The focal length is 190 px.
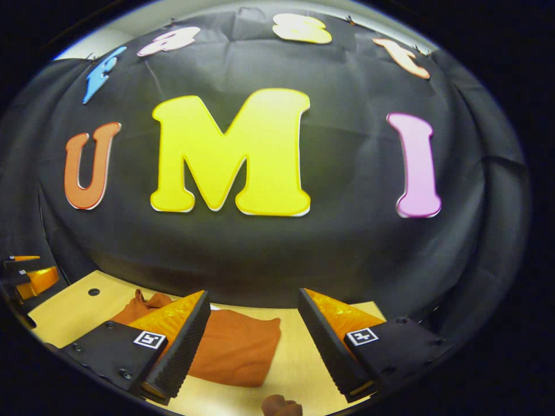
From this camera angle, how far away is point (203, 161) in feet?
1.151

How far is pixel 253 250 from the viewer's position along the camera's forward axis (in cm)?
37.3

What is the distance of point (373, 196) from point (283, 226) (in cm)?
21.1

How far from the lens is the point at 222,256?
0.372m

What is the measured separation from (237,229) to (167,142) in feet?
0.906

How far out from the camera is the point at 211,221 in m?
0.364

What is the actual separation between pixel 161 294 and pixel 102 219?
300 mm

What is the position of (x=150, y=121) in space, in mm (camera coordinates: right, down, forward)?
(-311, -256, 341)

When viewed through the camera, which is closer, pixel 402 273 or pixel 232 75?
pixel 232 75

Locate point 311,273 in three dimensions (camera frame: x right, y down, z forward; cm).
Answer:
(8.2, 16.7, 39.7)

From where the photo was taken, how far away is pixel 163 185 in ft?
1.161

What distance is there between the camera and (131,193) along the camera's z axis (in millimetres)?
359

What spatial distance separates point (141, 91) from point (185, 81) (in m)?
0.154

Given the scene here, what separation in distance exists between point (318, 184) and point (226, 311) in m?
0.406

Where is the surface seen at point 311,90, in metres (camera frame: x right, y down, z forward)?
(0.088, -0.305, 0.342)

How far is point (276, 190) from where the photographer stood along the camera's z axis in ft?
1.196

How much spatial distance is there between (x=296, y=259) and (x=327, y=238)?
8.2 cm

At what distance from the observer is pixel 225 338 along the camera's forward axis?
0.972ft

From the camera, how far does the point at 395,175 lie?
0.369 metres
